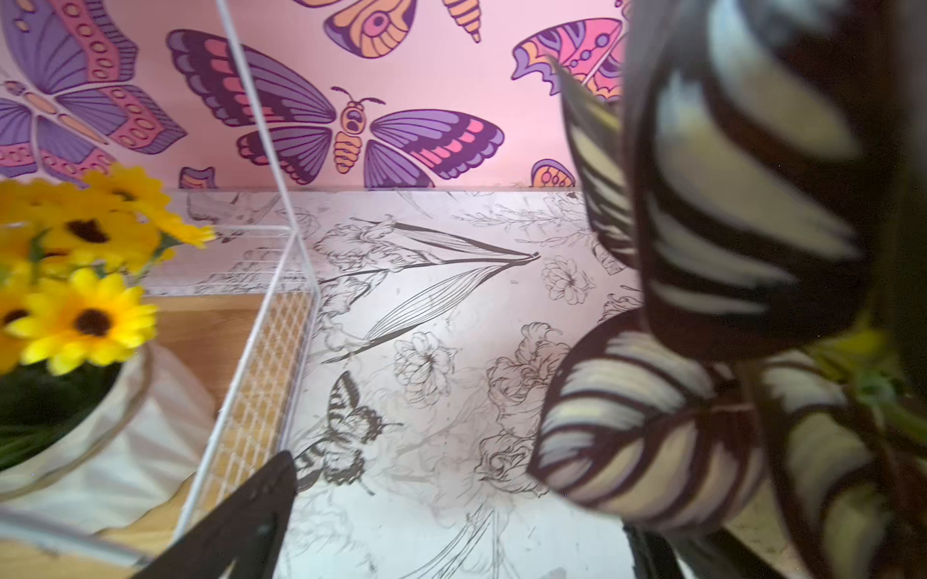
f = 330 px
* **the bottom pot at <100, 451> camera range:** 15.6 centimeters
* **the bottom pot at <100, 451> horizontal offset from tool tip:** left by 17.1 centimeters
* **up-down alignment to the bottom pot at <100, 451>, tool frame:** down by 4.9 centimeters
